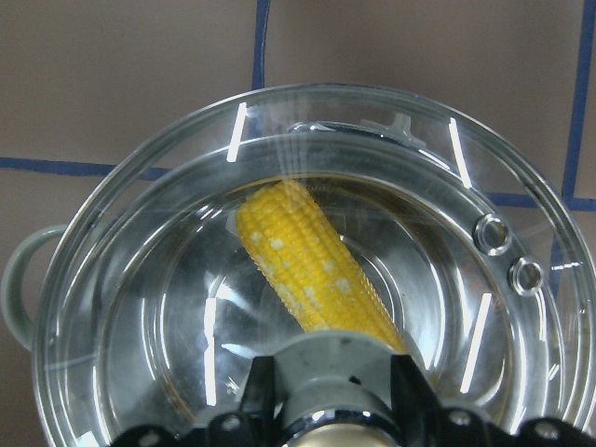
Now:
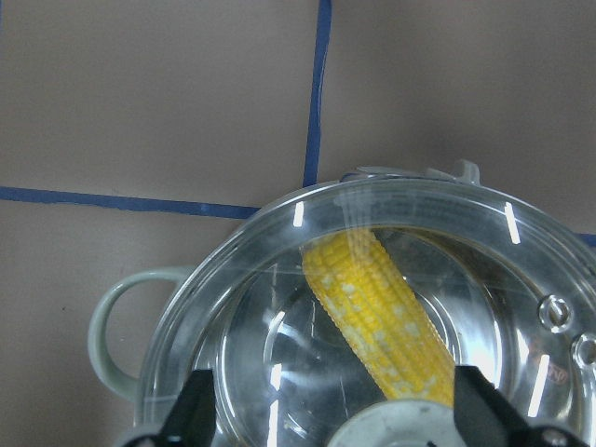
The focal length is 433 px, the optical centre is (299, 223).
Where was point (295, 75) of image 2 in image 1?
[237, 33]
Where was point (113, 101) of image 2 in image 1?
[47, 61]
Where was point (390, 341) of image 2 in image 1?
[321, 297]
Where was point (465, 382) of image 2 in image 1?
on the gripper
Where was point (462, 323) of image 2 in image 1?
[405, 284]
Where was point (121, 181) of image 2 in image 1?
[59, 144]
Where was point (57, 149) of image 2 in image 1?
out of view
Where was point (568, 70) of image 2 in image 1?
[517, 27]
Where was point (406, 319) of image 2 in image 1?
[337, 276]
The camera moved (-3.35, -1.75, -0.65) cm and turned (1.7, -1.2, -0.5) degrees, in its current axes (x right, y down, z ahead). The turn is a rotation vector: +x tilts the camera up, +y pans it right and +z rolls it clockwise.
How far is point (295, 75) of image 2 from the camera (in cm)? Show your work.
In image 1: (237, 33)
Lens distortion: small
Corrected for the turn = (237, 33) rotated by (-1.7, 1.2, 0.5) degrees = (249, 48)
Disparity in x = 249 − 295 = -46 px
Pixels from centre = 249 − 299 = -50 px
Depth = (focal length × move right − pixels from centre × move ahead) / disparity = (433 × (-3.35) − (-50) × (-0.65)) / (-46) = (-1450.55 − 32.5) / (-46) = -1483.05 / (-46) = 32.2 cm
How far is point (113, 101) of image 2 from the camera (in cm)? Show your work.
In image 1: (47, 61)
Lens distortion: small
Corrected for the turn = (47, 61) rotated by (-1.7, 1.2, 0.5) degrees = (63, 75)
Disparity in x = 63 − 113 = -50 px
Pixels from centre = 63 − 299 = -236 px
Depth = (focal length × move right − pixels from centre × move ahead) / disparity = (433 × (-3.35) − (-236) × (-0.65)) / (-50) = (-1450.55 − 153.4) / (-50) = -1603.95 / (-50) = 32.1 cm
